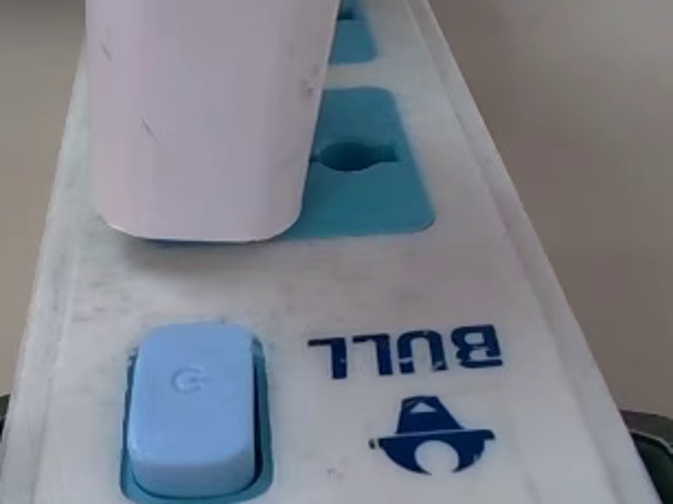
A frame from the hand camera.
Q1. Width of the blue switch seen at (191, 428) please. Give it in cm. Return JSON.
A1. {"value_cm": 1.1}

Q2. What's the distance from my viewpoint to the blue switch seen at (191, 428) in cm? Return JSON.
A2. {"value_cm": 7.3}

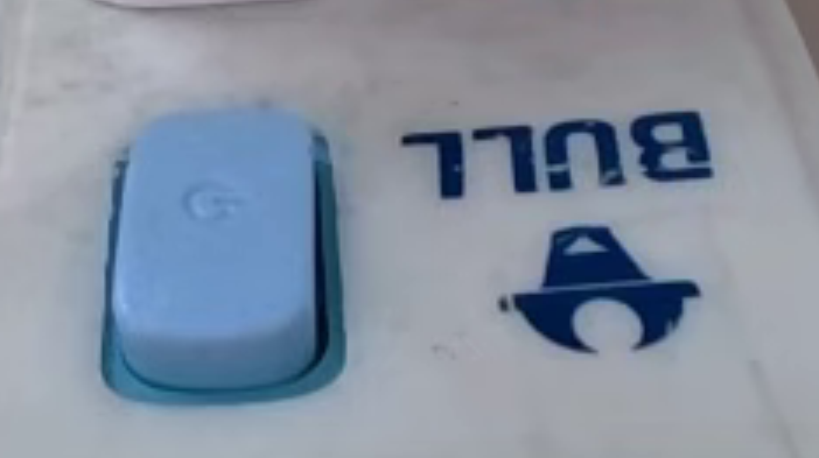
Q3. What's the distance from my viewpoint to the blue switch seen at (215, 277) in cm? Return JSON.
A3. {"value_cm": 7.2}

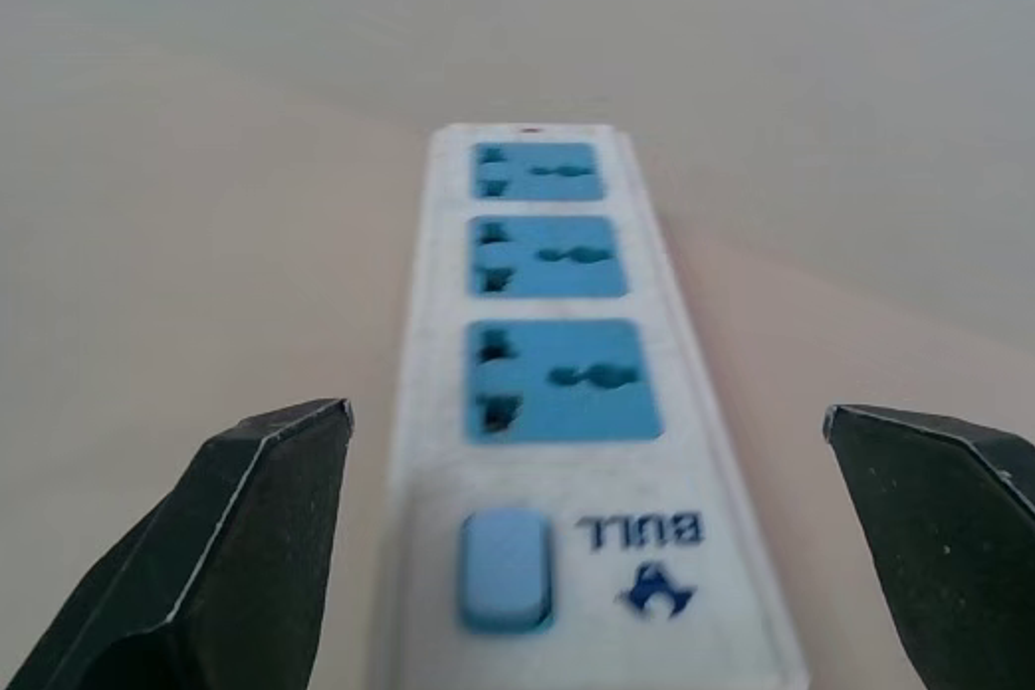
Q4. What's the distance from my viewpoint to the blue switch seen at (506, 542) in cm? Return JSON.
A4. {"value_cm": 11.5}

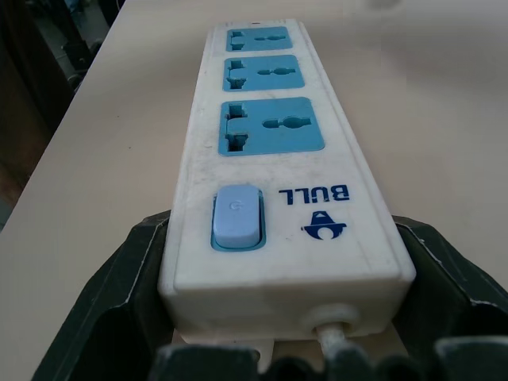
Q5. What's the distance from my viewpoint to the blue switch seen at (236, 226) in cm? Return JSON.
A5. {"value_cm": 7.0}

